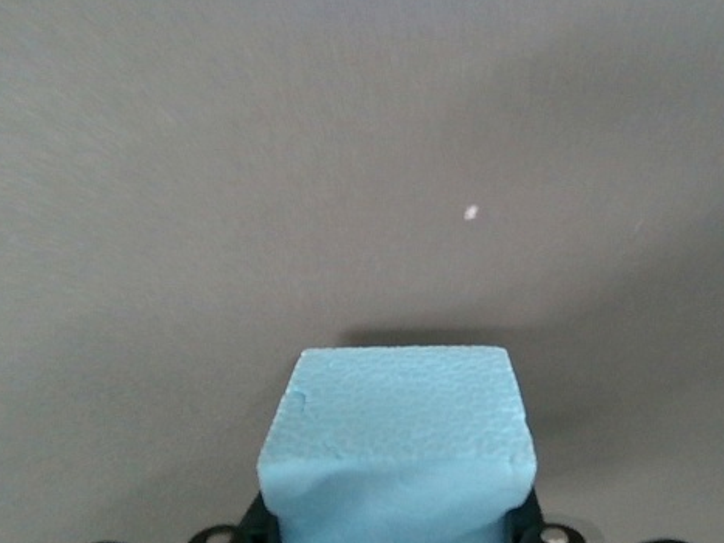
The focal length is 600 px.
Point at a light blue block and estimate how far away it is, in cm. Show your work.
Position in the image: (399, 455)
Edge pixels: (265, 499), (523, 499)
Apparent size = 523 - 265 = 258 px
Physical size ≈ 5.5 cm
Distance from the camera = focal length · physical size / apparent size = 600 · 5.5 / 258 = 12.8 cm
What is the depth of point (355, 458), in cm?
12.5
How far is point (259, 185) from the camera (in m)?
0.174
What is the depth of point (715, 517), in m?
0.220
